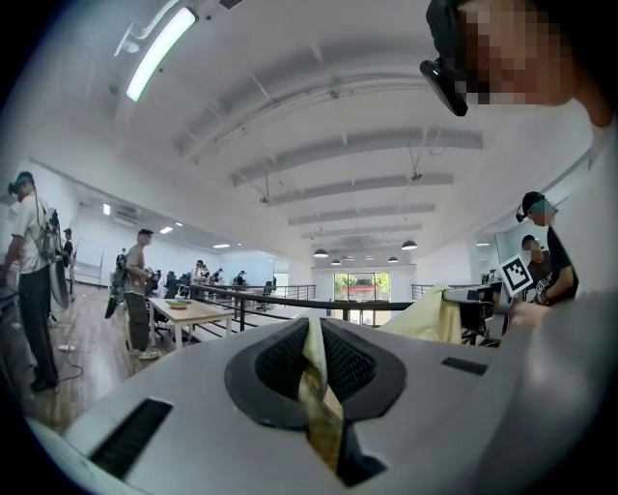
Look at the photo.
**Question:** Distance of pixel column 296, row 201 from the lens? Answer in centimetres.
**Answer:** 447.2 centimetres.

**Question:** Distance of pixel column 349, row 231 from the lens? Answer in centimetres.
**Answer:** 597.1 centimetres.

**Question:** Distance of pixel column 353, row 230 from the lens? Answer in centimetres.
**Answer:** 593.5 centimetres.

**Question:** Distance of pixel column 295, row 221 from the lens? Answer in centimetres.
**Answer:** 552.3 centimetres.

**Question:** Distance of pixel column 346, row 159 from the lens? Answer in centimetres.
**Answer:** 286.6 centimetres.

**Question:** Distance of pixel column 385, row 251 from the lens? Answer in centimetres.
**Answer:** 651.8 centimetres.

